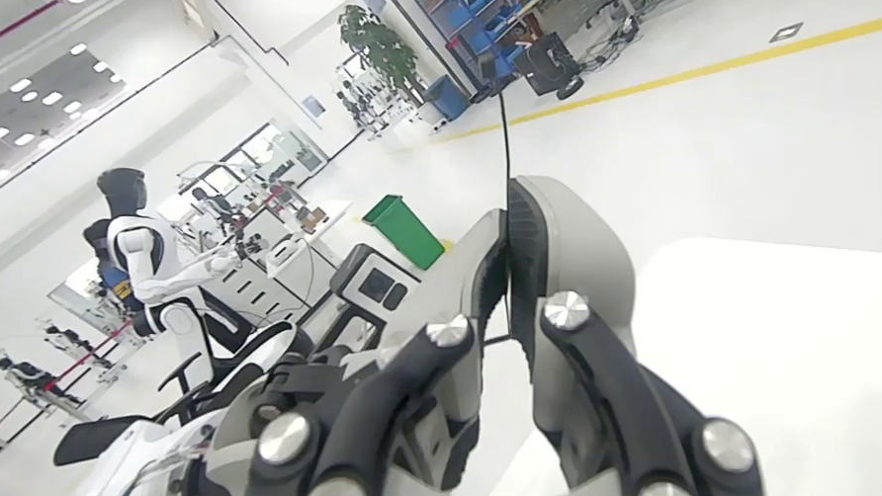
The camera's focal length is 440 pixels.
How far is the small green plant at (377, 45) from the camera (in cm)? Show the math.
Real span ~ 130.8 cm
Edges: (342, 12), (425, 90)
Span in the image = sqrt((425 - 342)**2 + (90 - 12)**2) = 114 px
Distance from the camera = focal length * real span / span in the image = 440 * 130.8 / 114 = 504.8 cm
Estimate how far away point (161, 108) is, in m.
6.245
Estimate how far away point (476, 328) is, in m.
0.089
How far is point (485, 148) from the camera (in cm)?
385.9
